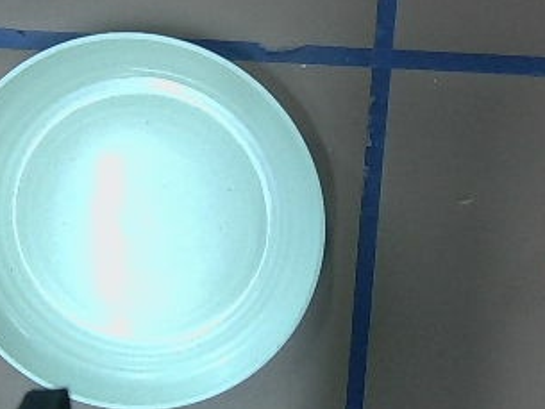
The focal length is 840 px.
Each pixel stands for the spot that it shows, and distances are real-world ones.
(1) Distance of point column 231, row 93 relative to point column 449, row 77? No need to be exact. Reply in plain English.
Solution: A string stretched from point column 449, row 77 to point column 231, row 93 would measure 4 inches.
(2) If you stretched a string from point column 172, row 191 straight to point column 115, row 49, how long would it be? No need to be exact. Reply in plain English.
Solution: The distance of point column 172, row 191 from point column 115, row 49 is about 3 inches.
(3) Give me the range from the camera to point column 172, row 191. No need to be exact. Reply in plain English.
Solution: The estimated depth of point column 172, row 191 from the camera is 17 inches.
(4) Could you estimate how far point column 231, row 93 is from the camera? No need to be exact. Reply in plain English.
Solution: Seen from the camera, point column 231, row 93 lies at a depth of 17 inches.
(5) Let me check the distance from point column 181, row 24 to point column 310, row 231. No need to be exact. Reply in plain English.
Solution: The distance of point column 181, row 24 from point column 310, row 231 is about 5 inches.
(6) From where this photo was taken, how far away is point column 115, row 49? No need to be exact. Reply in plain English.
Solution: Point column 115, row 49 lies at roughly 16 inches from the camera.
